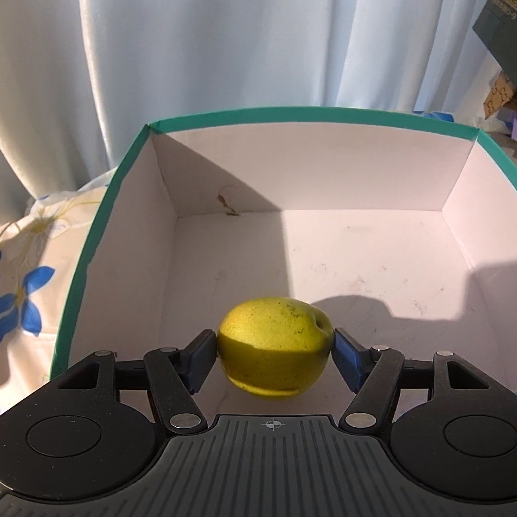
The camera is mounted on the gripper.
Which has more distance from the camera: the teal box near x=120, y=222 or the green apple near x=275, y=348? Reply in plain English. The teal box is farther.
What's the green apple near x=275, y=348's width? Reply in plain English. Roughly 5.2 centimetres.
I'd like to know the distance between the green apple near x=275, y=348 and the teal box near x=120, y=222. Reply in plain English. About 11.6 centimetres, straight-line.
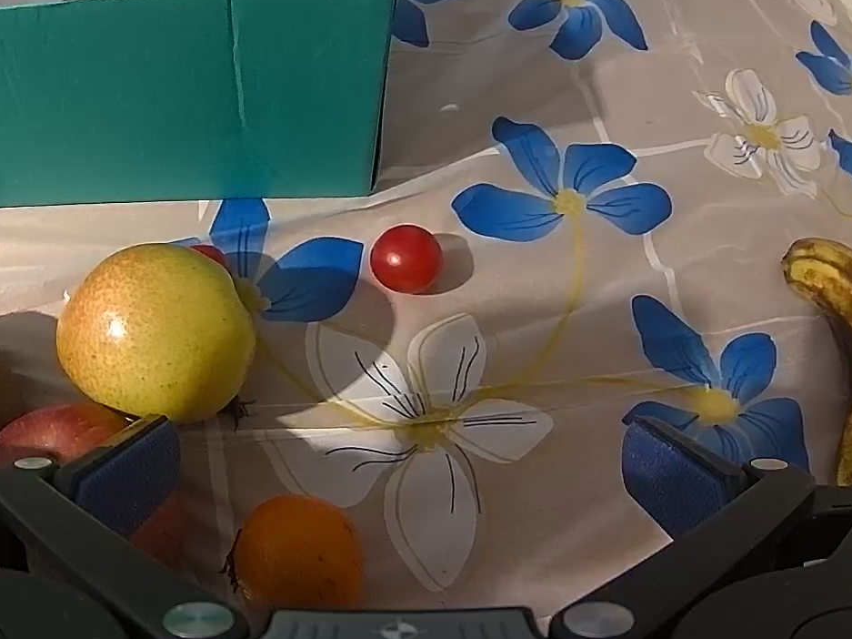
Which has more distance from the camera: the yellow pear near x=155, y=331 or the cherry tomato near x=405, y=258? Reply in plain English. The cherry tomato is farther.
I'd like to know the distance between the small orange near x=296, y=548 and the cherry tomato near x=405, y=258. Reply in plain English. About 11.5 centimetres, straight-line.
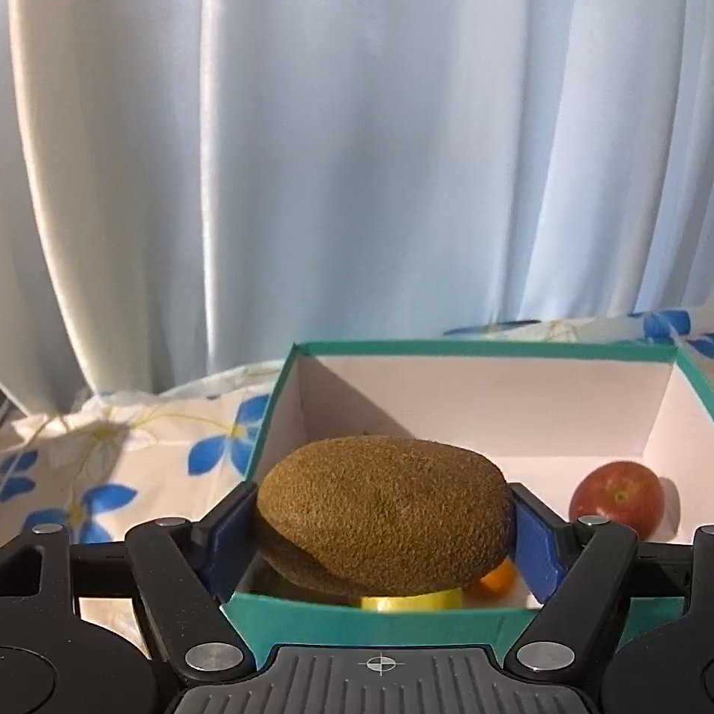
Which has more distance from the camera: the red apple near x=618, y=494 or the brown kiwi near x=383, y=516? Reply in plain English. The red apple is farther.
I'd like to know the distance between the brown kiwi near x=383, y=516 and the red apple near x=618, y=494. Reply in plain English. About 26.9 centimetres, straight-line.
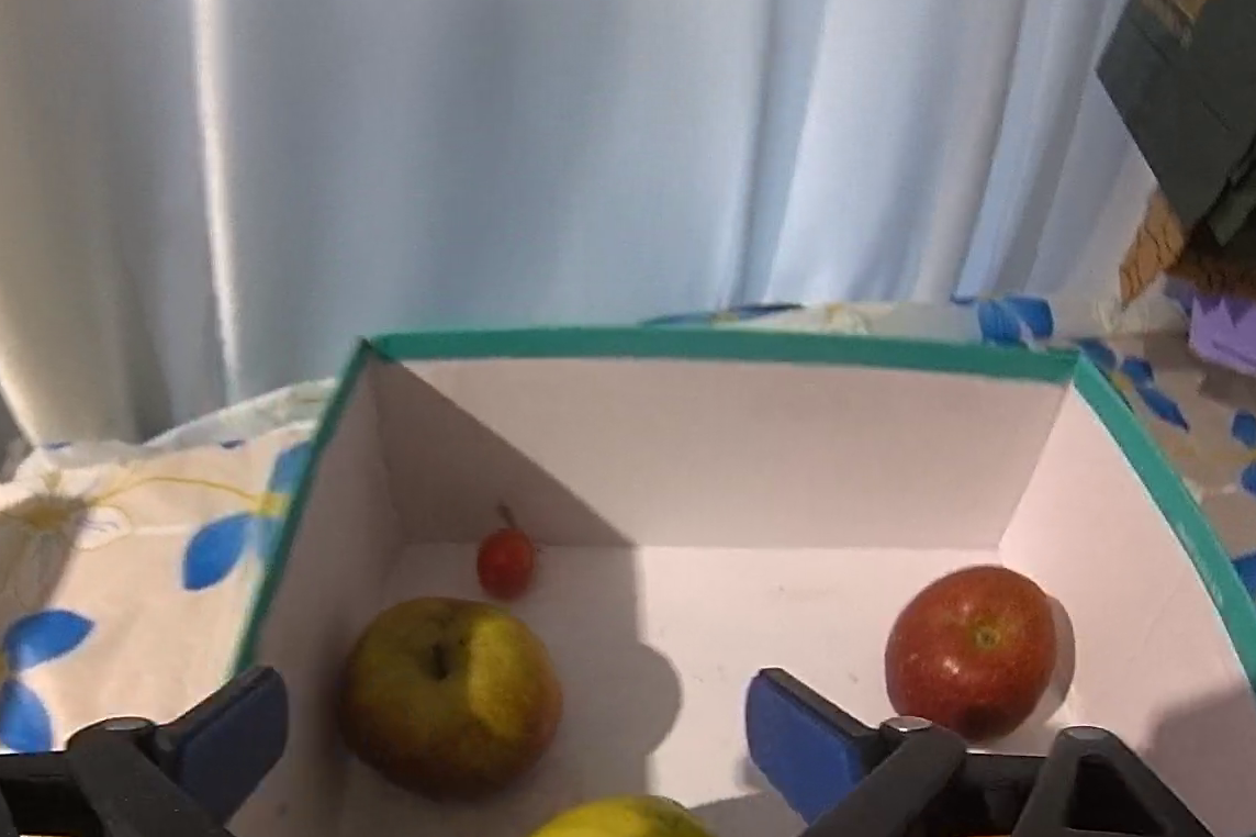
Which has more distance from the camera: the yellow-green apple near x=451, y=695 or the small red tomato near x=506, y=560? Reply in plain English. The small red tomato is farther.
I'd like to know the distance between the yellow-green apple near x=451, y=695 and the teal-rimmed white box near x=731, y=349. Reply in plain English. About 15.1 centimetres, straight-line.
